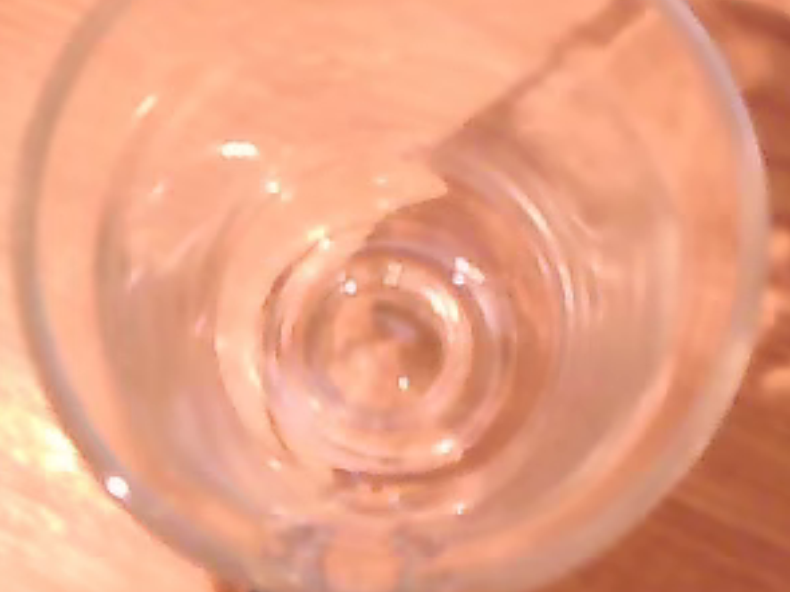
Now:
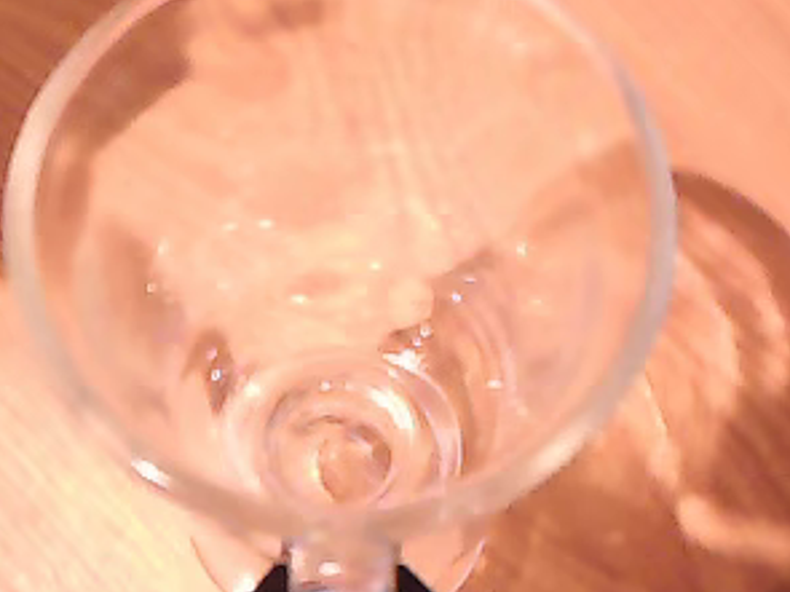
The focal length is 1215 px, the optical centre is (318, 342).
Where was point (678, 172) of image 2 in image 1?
out of view
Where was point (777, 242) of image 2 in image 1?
out of view
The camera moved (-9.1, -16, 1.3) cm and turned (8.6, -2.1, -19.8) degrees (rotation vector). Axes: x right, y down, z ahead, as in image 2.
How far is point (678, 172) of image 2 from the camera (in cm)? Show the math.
In image 1: out of view, so can't triangulate
Depth by eye ~ 24.4 cm
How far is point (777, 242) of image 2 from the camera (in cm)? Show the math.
In image 1: out of view, so can't triangulate
Depth by eye ~ 24.0 cm
